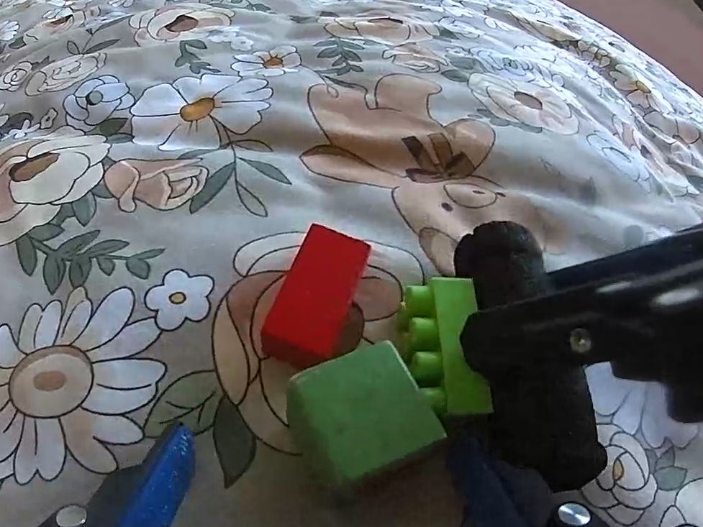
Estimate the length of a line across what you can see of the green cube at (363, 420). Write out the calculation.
Physical span ≈ 2.9 cm
Endpoints: (334, 359), (386, 469)
Apparent span = √((386 − 334)² + (469 − 359)²) = 122 px
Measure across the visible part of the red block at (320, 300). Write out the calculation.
Physical span ≈ 2.0 cm
Endpoints: (282, 286), (347, 311)
Apparent span = √((347 − 282)² + (311 − 286)²) = 70 px
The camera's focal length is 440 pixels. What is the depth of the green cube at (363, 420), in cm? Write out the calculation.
Depth = focal length × physical span / apparent span = 440 × 2.9 / 122 = 10.5 cm
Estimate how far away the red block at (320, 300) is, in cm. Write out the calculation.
Depth = focal length × physical span / apparent span = 440 × 2.0 / 70 = 12.6 cm
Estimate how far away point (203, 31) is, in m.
0.274
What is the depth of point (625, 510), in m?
0.104
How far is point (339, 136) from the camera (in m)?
0.203
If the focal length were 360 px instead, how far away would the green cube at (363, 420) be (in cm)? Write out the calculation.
Depth = focal length × physical span / apparent span = 360 × 2.9 / 122 = 8.6 cm
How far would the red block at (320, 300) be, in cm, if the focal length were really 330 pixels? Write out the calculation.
Depth = focal length × physical span / apparent span = 330 × 2.0 / 70 = 9.4 cm
